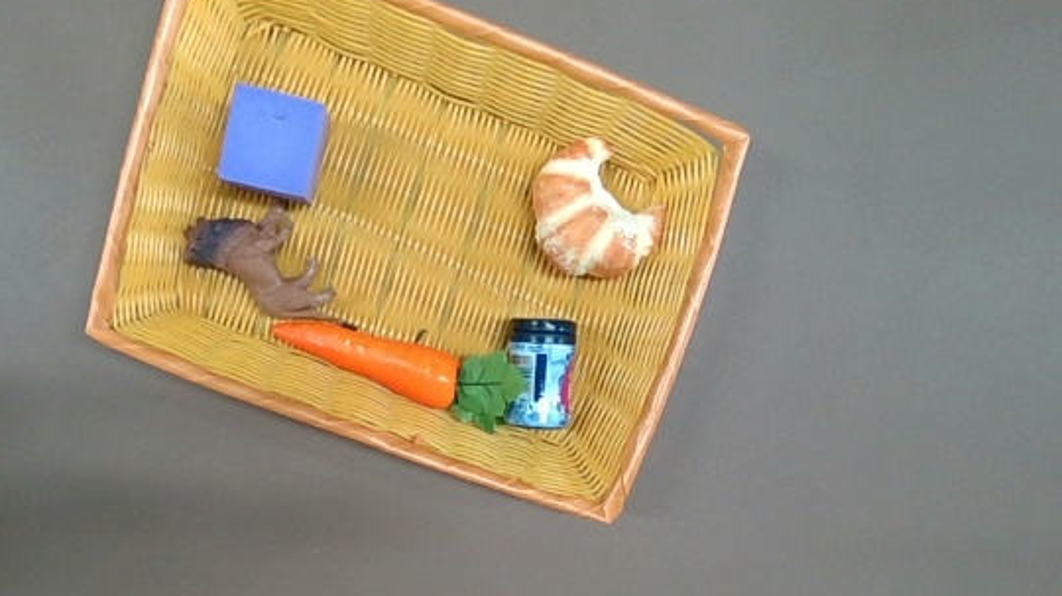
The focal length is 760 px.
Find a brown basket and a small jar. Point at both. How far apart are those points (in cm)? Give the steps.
Brown basket: pixel (453, 107), depth ≈ 55.9 cm
Small jar: pixel (539, 343), depth ≈ 54.2 cm
Gap in the image plane ≈ 18.6 cm
Depth gap = 55.9 − 54.2 = 1.7 cm
Distance = √(gap in the image plane² + depth gap²) = √(18.6² + 1.7²) = 18.7 cm
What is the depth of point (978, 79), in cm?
57.7
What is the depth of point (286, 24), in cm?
53.6
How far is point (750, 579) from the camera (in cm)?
61.8
